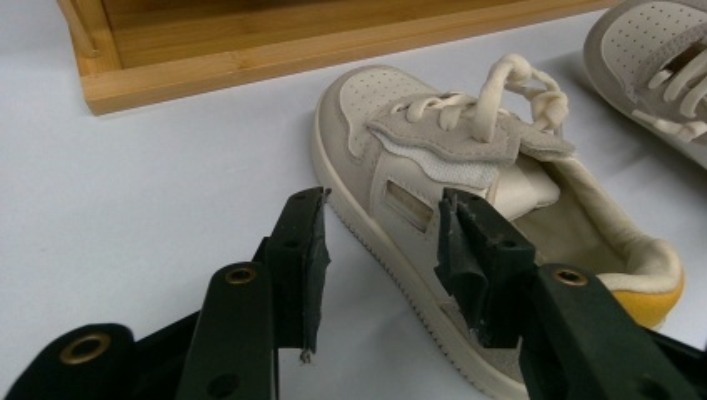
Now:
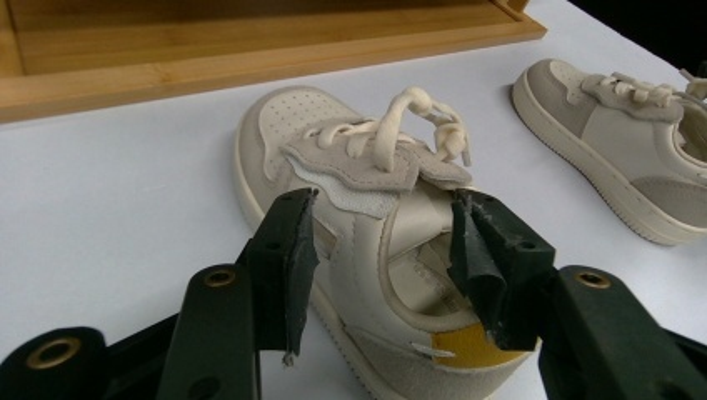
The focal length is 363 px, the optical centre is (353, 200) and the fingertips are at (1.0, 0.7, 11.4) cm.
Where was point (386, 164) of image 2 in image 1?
[485, 134]
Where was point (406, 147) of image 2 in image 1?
[502, 118]
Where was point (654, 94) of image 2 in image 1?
out of view
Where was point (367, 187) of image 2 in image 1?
[465, 158]
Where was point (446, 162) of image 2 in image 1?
[544, 132]
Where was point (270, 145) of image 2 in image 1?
[354, 123]
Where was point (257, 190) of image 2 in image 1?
[342, 168]
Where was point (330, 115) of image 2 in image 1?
[411, 92]
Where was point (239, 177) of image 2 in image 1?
[321, 157]
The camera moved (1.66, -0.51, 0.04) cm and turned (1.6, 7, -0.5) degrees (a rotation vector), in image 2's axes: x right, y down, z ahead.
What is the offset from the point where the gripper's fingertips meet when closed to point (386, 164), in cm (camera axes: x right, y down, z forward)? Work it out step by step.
Same point in image 1: (485, 134)
Lens distortion: small
Without the rotation = (485, 134) rotated by (-1.6, -7, 0.5) degrees = (437, 148)
Disparity in x = 437 − 386 = 51 px
Pixels from centre = 437 − 353 = 84 px
Depth = (focal length × move right − pixels from centre × move ahead) ÷ disparity = (363 × 1.66 − 84 × 0.04) ÷ 51 = (602.58 − 3.36) ÷ 51 = 599.22 ÷ 51 = 11.7 cm
Right of the camera = (x − centre x) × depth ÷ focal length = (386 − 353) × 11.7 ÷ 363 = 1.1 cm
Down from the camera = (y − centre y) × depth ÷ focal length = (164 − 200) × 11.7 ÷ 363 = -1.2 cm
Offset = (right, down, depth) − fingertips = (1.1, -1.2, 11.7) − (1.0, 0.7, 11.4) = (0.1, -1.9, 0.3) cm
If I closed now, would that point be between the fingertips? maybe
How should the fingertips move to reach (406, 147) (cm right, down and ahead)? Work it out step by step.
Same point in image 1: (502, 118)
Lens distortion: small
Without the rotation = (502, 118) rotated by (-1.6, -7, 0.5) degrees = (452, 133)
Disparity in x = 452 − 406 = 46 px
Pixels from centre = 452 − 353 = 99 px
Depth = (focal length × move right − pixels from centre × move ahead) ÷ disparity = (363 × 1.66 − 99 × 0.04) ÷ 46 = (602.58 − 3.96) ÷ 46 = 598.62 ÷ 46 = 13.0 cm
Right of the camera = (x − centre x) × depth ÷ focal length = (406 − 353) × 13.0 ÷ 363 = 1.9 cm
Down from the camera = (y − centre y) × depth ÷ focal length = (147 − 200) × 13.0 ÷ 363 = -1.9 cm
Offset = (right, down, depth) − fingertips = (1.9, -1.9, 13.0) − (1.0, 0.7, 11.4) = (0.9, -2.6, 1.6) cm
If I closed now, would that point be between the fingertips? no
